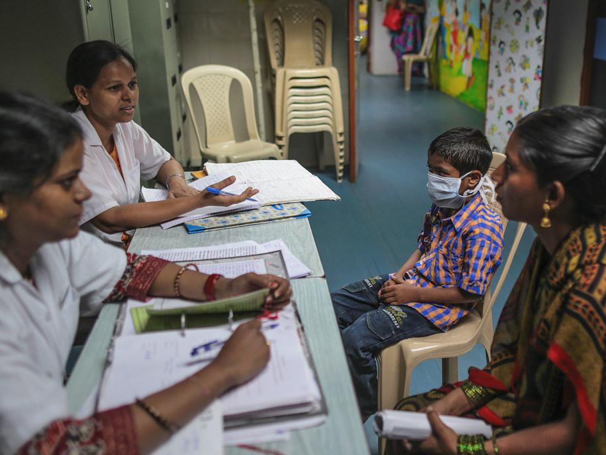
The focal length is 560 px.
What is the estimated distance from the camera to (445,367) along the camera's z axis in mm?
1903

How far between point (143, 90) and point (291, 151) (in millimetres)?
1679

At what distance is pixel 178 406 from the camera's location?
88cm

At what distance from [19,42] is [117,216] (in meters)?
1.06

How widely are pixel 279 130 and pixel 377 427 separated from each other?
12.3 ft

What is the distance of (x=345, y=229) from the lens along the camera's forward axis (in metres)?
3.83

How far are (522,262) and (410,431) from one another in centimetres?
244

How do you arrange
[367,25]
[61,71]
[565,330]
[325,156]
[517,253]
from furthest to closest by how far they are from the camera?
[367,25], [325,156], [517,253], [61,71], [565,330]

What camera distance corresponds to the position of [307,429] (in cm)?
91

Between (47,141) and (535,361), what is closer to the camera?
(47,141)

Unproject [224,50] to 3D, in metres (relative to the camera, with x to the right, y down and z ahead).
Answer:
(-0.67, -1.52, 4.80)

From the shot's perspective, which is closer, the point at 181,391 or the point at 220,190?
the point at 181,391

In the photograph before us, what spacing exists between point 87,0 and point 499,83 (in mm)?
3824

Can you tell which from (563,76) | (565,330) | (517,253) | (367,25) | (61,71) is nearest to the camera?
(565,330)

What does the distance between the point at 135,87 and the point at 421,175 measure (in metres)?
3.21

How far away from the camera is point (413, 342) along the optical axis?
1.68m

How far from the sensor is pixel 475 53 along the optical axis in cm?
723

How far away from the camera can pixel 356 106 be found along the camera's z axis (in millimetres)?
4696

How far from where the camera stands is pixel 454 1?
796 cm

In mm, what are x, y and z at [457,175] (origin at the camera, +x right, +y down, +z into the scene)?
(477, -161, 1726)

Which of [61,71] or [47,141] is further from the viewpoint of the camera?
[61,71]

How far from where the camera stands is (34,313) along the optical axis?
1002 mm

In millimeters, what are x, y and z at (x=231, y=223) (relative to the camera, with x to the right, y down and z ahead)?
(-231, -12, 1797)
